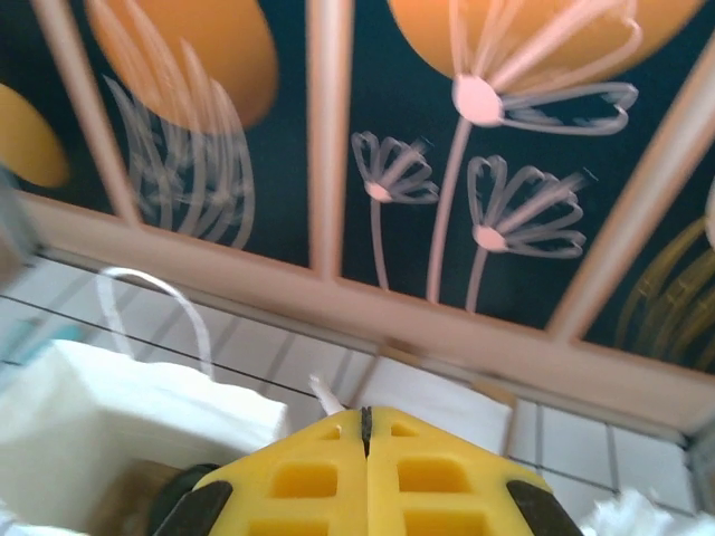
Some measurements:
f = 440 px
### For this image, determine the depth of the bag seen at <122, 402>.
I'd estimate 43.3cm.

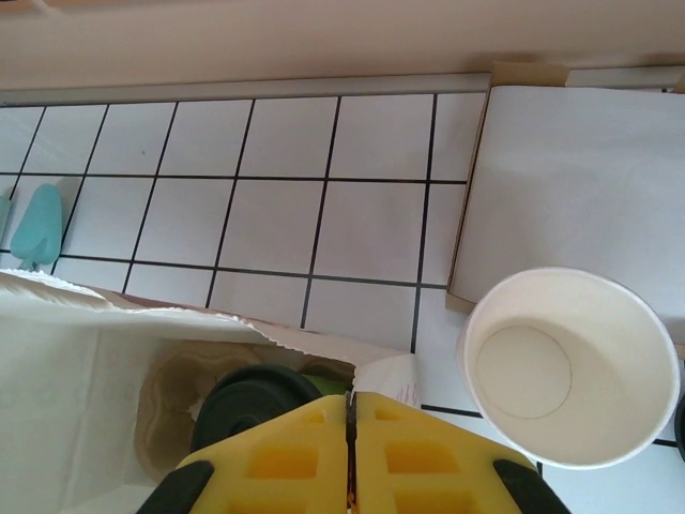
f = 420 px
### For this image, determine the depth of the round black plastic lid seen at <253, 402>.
I'd estimate 22.4cm.

